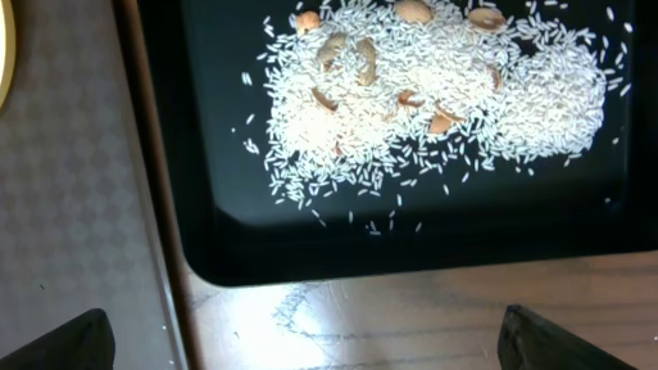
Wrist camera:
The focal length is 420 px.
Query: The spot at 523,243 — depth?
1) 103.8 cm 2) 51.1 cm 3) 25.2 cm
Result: 3)
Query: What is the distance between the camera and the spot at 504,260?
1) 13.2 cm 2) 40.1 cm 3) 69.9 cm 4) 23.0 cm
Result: 4)
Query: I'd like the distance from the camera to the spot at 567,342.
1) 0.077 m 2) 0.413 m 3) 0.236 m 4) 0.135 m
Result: 1)
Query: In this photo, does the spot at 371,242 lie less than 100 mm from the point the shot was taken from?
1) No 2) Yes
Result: 1)
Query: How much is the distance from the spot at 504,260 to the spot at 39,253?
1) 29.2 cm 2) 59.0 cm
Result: 1)
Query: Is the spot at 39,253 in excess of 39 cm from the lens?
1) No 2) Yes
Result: 1)
